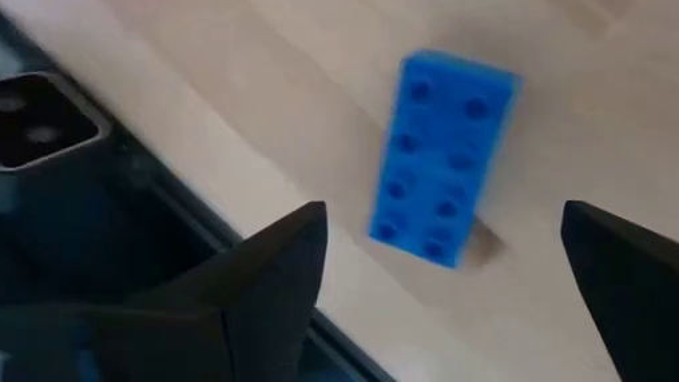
Width of the blue block please. Roughly 30 millimeters.
the blue block or the black frame rail nearer to camera The blue block.
In the real world, how long is the blue block? Roughly 63 millimeters.
